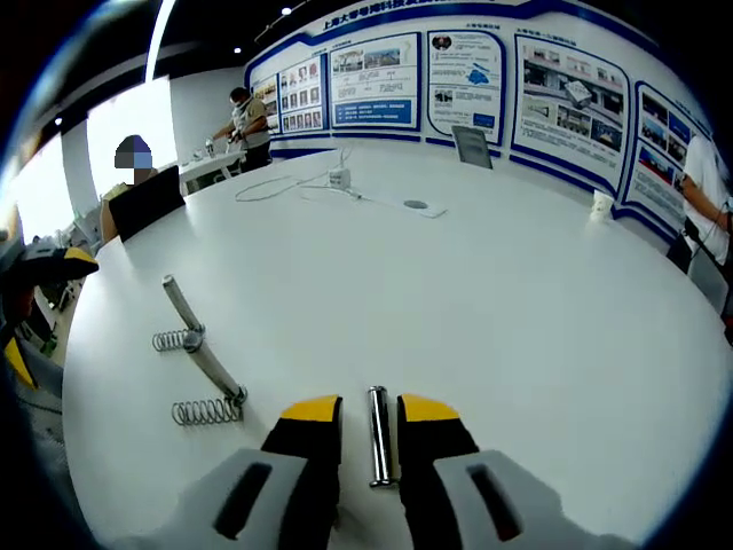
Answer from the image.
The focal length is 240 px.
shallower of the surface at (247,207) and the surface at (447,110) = the surface at (247,207)
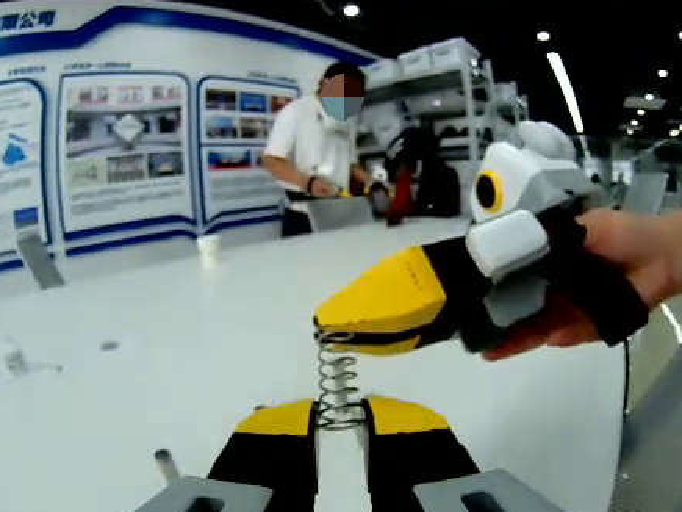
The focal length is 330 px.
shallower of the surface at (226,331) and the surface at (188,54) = the surface at (226,331)
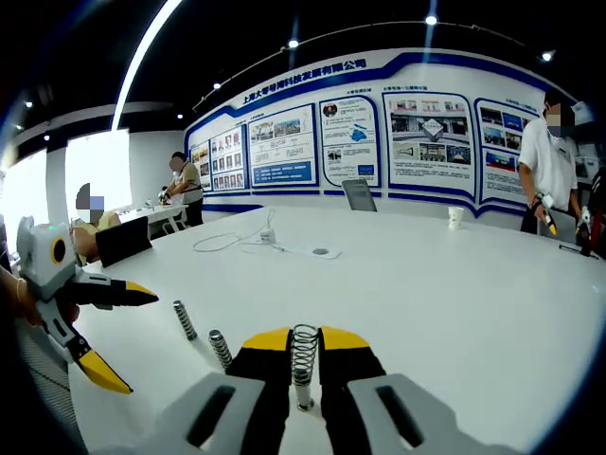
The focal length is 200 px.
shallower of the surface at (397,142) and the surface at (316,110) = the surface at (397,142)
